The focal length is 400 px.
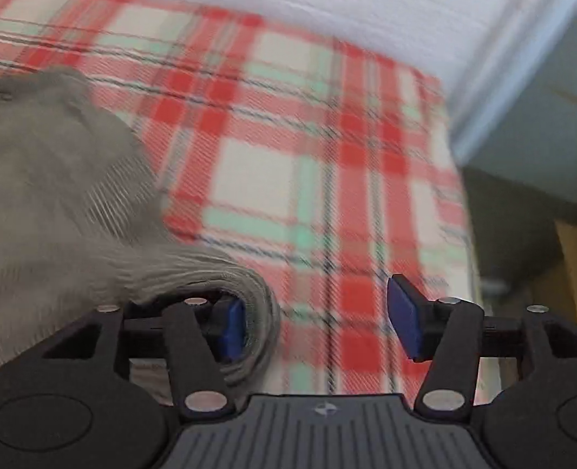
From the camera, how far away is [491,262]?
2.964 feet

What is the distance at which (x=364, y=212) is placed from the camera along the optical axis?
376 millimetres

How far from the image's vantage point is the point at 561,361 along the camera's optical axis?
6.1 centimetres

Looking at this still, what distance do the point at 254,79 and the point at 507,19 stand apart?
14.43 inches

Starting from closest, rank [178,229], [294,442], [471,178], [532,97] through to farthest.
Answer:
[294,442] < [178,229] < [532,97] < [471,178]

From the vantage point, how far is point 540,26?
433 millimetres

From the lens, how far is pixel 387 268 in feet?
1.144

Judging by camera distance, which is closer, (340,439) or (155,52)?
(340,439)

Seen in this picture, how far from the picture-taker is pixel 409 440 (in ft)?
0.169

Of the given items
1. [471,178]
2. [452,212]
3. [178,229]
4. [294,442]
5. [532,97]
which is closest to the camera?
[294,442]

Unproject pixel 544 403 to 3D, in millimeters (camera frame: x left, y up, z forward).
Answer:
(-40, -29, 52)

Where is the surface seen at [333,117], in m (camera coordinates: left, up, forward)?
(-0.048, 0.127, 0.432)

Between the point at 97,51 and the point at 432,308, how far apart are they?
0.473 meters

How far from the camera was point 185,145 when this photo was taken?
0.373m

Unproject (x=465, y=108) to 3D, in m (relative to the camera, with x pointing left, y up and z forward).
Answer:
(-0.285, 0.200, 0.590)

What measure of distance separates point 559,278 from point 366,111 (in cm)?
66.7

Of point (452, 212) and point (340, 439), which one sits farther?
point (452, 212)

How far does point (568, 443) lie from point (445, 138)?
0.462 metres

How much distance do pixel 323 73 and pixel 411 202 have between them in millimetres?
200

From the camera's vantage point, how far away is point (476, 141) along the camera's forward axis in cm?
62.1

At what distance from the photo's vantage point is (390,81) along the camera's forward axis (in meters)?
0.496

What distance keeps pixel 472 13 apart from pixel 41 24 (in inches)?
23.37

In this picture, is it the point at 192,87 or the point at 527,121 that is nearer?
the point at 192,87
